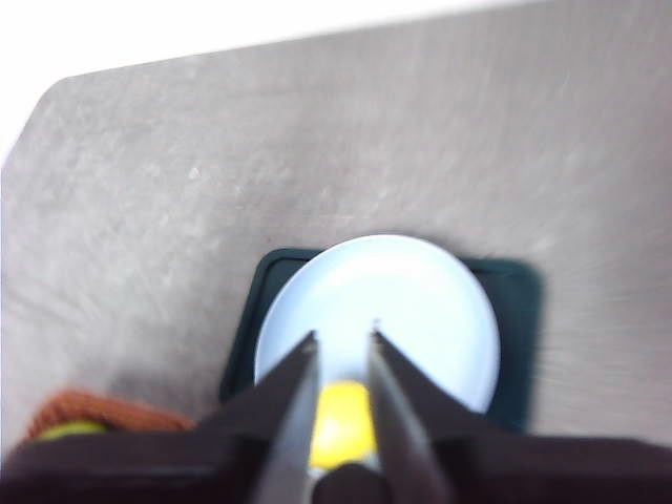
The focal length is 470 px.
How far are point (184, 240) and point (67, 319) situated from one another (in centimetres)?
17.5

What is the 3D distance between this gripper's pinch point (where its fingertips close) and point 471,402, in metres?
0.235

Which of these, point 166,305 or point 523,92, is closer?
point 523,92

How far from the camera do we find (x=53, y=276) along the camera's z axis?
60.3 centimetres

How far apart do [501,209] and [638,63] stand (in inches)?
6.44

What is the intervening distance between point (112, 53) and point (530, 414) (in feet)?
2.393

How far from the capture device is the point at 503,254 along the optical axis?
1.228 ft

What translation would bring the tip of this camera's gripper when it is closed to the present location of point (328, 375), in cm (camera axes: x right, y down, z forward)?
(-1.4, 7.4, 26.8)

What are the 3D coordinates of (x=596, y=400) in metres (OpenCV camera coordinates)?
(0.166, 0.099, 0.313)

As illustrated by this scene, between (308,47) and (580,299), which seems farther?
(308,47)

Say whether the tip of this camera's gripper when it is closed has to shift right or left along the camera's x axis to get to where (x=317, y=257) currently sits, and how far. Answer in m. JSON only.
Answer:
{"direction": "left", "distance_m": 0.024}

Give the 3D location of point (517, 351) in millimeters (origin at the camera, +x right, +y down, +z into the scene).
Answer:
(124, 72, 340)

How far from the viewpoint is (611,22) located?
411 millimetres

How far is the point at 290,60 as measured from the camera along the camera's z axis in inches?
22.34

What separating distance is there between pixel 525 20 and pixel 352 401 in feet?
1.256

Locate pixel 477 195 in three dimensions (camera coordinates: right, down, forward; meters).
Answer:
(0.113, -0.047, 0.404)

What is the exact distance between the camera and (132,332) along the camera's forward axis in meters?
0.508

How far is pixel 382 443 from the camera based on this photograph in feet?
0.350

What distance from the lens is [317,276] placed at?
0.406 metres

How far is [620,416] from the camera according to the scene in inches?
11.98

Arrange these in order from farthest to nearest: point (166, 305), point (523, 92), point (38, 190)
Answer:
point (38, 190) → point (166, 305) → point (523, 92)

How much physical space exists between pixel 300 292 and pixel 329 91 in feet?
0.793

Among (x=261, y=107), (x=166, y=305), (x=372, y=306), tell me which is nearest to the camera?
(x=372, y=306)

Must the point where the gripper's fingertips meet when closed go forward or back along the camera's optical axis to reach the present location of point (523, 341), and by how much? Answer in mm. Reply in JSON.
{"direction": "forward", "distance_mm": 217}

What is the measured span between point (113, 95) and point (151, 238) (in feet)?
0.953

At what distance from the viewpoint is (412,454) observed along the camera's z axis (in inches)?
3.28

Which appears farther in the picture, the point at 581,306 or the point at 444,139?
the point at 444,139
